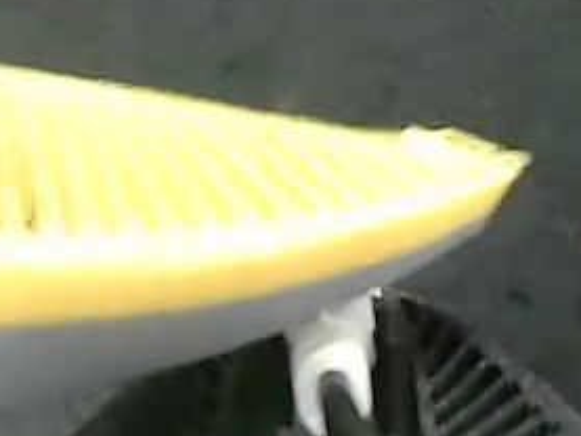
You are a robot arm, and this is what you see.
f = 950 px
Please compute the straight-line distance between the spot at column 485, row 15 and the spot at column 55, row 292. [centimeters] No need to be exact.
approx. 24 cm
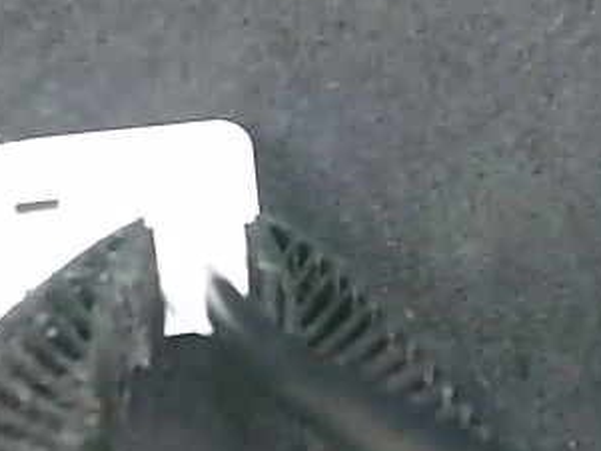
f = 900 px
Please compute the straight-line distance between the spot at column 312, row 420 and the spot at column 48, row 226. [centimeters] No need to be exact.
approx. 5 cm
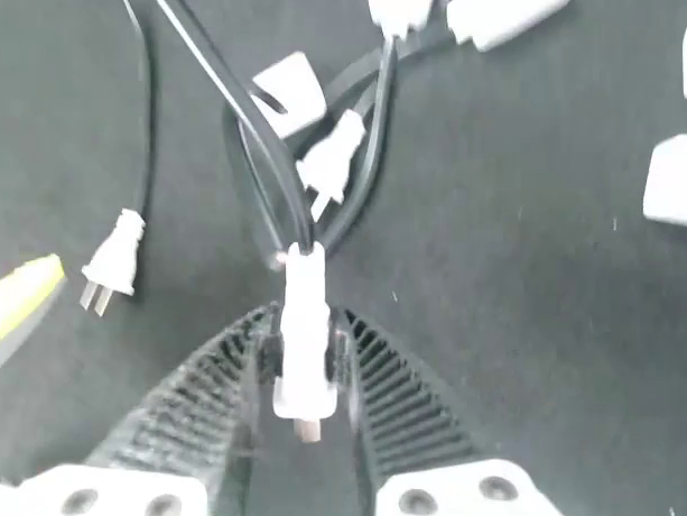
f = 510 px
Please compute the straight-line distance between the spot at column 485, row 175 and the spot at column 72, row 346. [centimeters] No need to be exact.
approx. 23 cm
